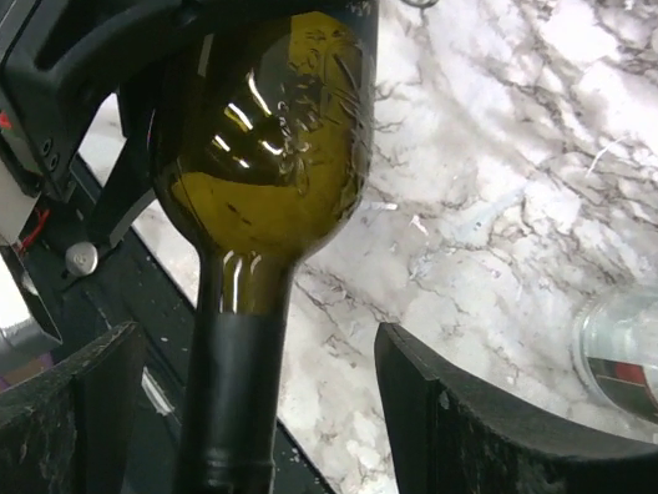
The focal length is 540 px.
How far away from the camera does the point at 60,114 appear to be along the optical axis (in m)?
0.119

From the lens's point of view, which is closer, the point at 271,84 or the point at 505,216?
the point at 271,84

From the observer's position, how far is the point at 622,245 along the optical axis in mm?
401

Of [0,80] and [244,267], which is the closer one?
[0,80]

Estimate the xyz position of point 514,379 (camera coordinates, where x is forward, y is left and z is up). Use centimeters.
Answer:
(39.6, -13.1, -9.5)

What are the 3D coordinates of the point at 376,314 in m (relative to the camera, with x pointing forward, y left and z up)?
(0.411, -0.035, -0.051)

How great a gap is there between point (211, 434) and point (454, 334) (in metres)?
0.289

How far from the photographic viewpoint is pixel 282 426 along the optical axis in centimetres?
41.0

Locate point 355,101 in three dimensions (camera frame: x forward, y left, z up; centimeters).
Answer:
(16.8, -0.8, 4.4)

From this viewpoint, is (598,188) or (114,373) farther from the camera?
(598,188)

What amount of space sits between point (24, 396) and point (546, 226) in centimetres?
38.4

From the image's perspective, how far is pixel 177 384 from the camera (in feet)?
1.378

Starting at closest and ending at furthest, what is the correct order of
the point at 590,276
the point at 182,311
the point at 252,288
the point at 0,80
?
1. the point at 0,80
2. the point at 252,288
3. the point at 590,276
4. the point at 182,311

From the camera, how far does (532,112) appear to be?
420mm

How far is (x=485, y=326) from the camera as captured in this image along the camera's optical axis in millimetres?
403

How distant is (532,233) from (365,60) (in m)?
0.274

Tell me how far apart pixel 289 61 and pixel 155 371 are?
331mm

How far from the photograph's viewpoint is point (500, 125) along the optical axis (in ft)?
1.382

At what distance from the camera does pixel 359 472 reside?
15.64 inches

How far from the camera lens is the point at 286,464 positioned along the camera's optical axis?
1.320 feet

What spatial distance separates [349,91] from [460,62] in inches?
11.67

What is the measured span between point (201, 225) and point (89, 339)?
1.069 ft

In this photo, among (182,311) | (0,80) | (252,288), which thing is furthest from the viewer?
(182,311)
